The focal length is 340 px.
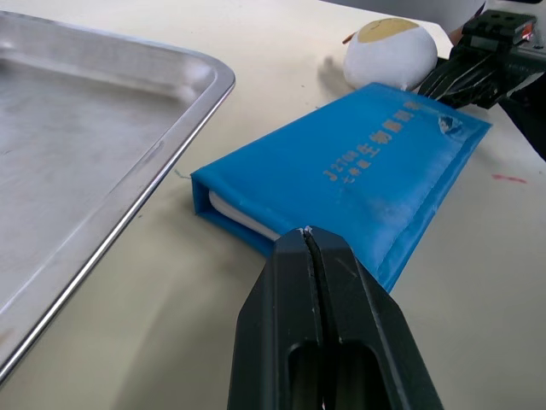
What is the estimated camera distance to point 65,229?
124 millimetres

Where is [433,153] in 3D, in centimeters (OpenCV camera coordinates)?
(8.7, -2.8, 18.1)

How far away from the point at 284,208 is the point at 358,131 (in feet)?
0.276

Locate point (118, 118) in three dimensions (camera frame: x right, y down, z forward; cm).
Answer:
(-8.9, -5.0, 19.0)

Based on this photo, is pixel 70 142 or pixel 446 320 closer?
pixel 446 320

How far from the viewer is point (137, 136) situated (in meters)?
0.178

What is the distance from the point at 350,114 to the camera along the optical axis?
201mm

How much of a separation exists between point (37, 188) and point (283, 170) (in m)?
0.104

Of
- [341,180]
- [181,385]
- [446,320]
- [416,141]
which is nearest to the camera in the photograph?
[181,385]

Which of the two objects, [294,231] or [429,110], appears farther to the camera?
[429,110]

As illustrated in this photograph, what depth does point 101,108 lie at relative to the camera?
19.6 centimetres

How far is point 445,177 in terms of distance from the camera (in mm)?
167

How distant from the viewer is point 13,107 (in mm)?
187

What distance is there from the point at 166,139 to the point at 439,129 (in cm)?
15.5

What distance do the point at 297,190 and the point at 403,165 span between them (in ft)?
0.215

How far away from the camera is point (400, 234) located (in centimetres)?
13.3

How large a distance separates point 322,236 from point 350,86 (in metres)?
0.219

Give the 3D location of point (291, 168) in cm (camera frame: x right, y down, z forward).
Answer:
(0.8, -1.6, 14.7)

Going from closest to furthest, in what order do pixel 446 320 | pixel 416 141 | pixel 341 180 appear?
1. pixel 446 320
2. pixel 341 180
3. pixel 416 141

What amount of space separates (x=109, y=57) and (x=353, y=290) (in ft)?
0.771

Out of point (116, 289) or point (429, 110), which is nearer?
point (116, 289)

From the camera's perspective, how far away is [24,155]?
0.507 ft

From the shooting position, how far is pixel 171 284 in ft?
0.369
